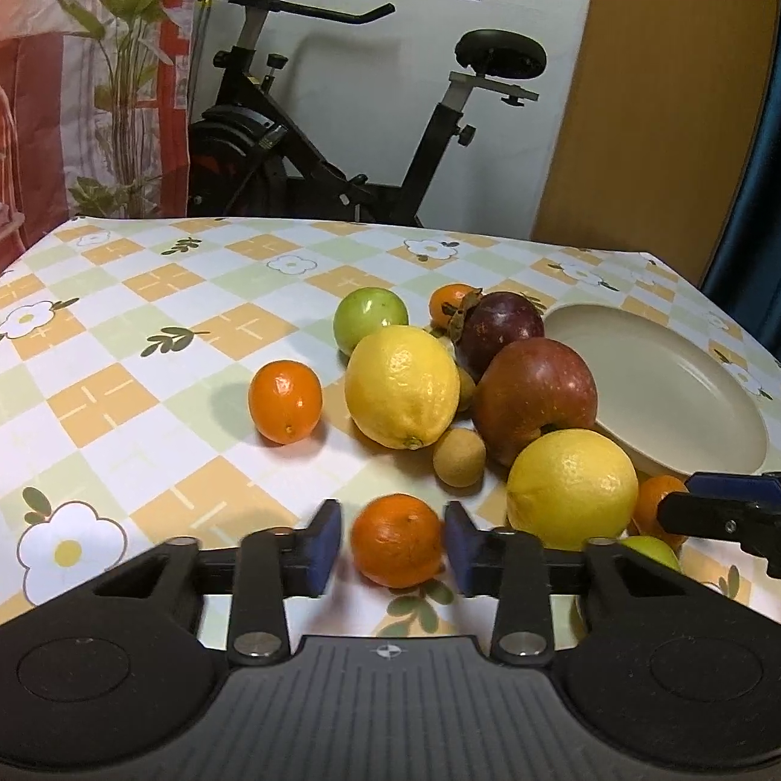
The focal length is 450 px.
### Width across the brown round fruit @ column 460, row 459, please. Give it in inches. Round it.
Something like 1 in.

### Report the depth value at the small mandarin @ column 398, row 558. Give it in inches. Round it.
I'd say 6 in.

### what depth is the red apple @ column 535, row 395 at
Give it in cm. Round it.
It's about 20 cm away.

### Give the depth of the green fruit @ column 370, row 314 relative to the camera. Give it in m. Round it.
About 0.26 m from the camera.

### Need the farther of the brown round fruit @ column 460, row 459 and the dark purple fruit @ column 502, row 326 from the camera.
The dark purple fruit is further away.

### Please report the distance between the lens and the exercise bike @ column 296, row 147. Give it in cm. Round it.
The depth is 100 cm.

